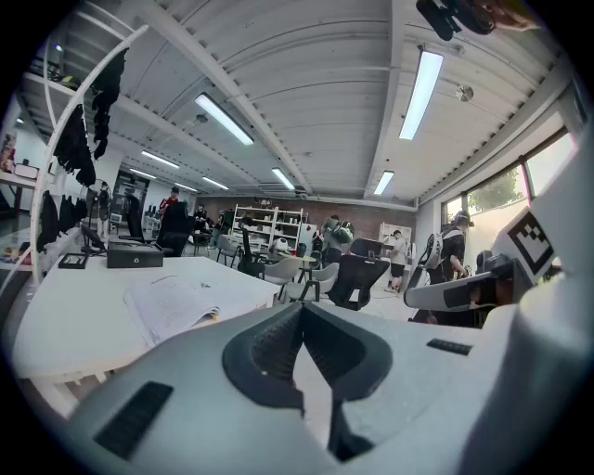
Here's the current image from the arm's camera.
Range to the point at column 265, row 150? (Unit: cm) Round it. Its depth is about 289 cm.
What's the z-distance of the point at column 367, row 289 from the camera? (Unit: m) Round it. 1.39 m, roughly.
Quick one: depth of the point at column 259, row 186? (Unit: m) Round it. It's 4.72 m away.
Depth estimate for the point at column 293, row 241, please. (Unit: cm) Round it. Approximately 458 cm.
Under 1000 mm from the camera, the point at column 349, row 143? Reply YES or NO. NO
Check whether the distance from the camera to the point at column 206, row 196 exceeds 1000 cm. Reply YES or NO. NO
